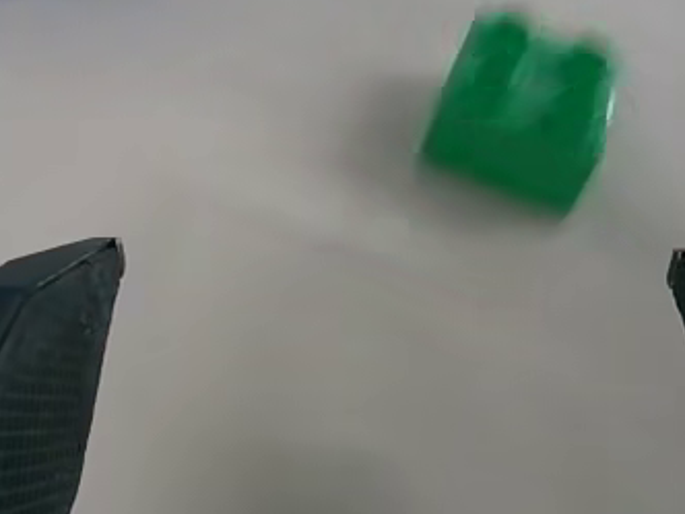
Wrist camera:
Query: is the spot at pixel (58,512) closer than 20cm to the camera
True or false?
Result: True.
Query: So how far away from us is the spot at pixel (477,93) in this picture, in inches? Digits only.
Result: 6.2
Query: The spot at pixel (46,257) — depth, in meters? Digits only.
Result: 0.086
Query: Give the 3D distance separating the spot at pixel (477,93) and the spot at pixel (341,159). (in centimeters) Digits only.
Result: 3.1
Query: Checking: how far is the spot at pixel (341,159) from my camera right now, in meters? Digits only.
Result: 0.168
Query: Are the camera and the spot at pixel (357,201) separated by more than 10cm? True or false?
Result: True.
